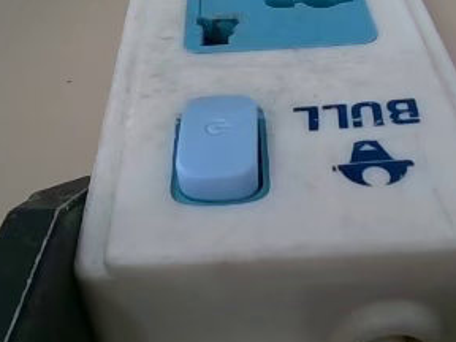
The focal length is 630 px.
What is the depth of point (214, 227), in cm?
7.4
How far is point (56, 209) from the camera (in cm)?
7.7
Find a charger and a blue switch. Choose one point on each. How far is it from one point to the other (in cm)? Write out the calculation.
Charger: pixel (307, 224), depth ≈ 7.4 cm
Blue switch: pixel (216, 160), depth ≈ 7.8 cm
Gap in the image plane ≈ 1.3 cm
Depth gap = 7.8 - 7.4 = 0.4 cm
Straight-line distance = √(gap in the image plane² + depth gap²) = √(1.3² + 0.4²) = 1.4 cm
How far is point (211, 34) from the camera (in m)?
0.110
